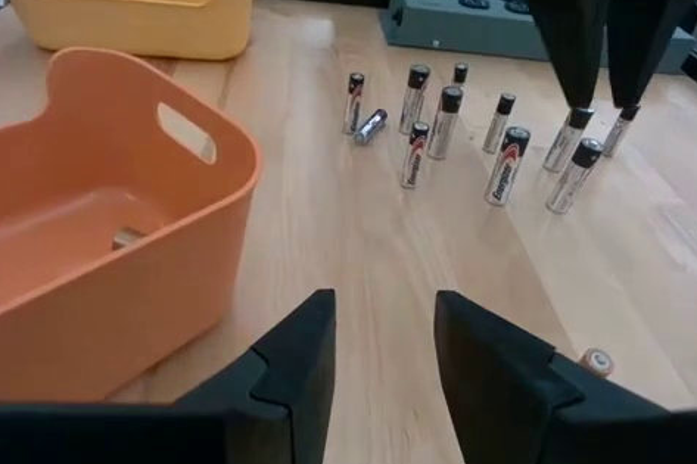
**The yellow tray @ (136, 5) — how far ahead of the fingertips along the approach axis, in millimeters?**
Something like 307 mm.

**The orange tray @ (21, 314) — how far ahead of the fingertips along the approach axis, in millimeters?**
Something like 6 mm.

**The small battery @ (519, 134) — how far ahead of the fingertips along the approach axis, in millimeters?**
Something like 183 mm.

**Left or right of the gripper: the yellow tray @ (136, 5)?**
Left, I think.

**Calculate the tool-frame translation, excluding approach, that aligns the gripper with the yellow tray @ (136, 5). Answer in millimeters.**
Move 171 mm left and 85 mm up.

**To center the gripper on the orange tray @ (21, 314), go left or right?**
Left, I think.

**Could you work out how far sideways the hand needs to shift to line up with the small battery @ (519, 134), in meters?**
Close to 0.091 m right.

